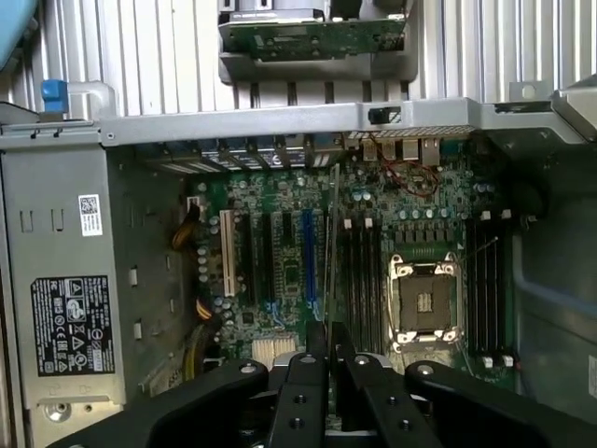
Q1. Camera-to-point x=46, y=236 range? Roughly is fine.
A1. Approx. 228 millimeters.

Q2. Is point x=517, y=194 more in the foreground than point x=228, y=149?
A2. No.

Q3. How far into the scene is point x=76, y=347, counting from the camera? Roughly is fine.
A3. Approx. 231 millimeters.

